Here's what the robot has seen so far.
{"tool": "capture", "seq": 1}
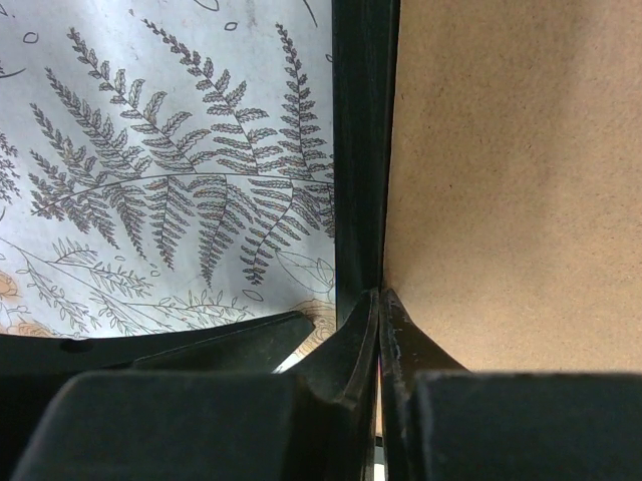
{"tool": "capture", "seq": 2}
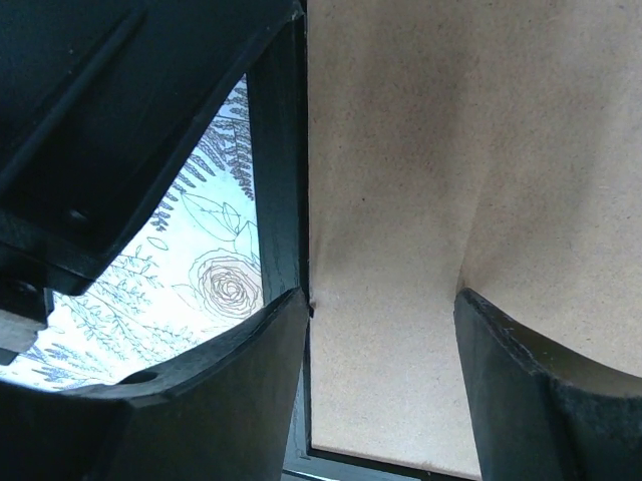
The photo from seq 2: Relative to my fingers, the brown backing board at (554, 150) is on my right.
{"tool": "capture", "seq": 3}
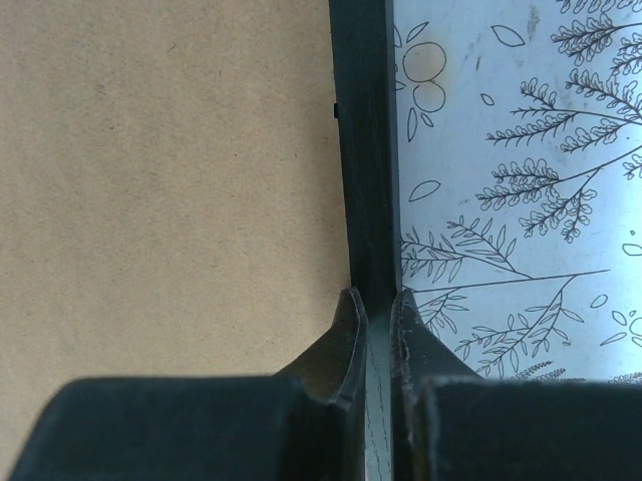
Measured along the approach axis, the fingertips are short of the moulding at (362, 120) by 29 mm.
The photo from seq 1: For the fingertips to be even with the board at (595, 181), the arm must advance 6 mm.
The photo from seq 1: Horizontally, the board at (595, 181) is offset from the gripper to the right.
